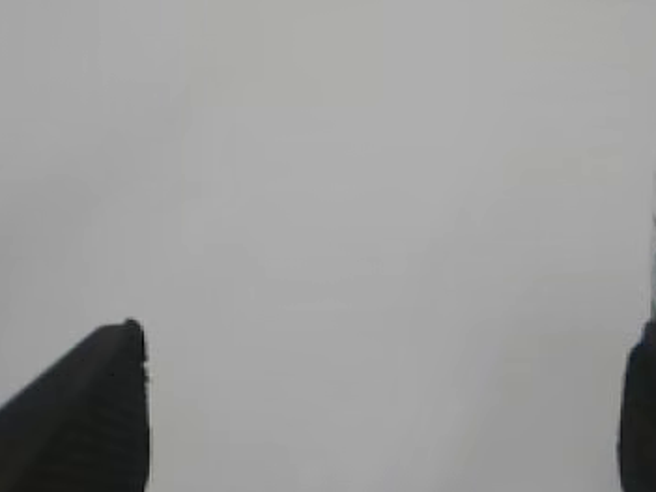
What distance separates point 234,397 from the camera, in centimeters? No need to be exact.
29cm or so.
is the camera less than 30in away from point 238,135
yes
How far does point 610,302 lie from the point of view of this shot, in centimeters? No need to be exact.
Roughly 29cm.
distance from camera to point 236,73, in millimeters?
449mm from the camera.
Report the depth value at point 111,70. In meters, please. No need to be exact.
It's about 0.47m away.
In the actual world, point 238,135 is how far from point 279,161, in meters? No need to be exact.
approx 0.03m
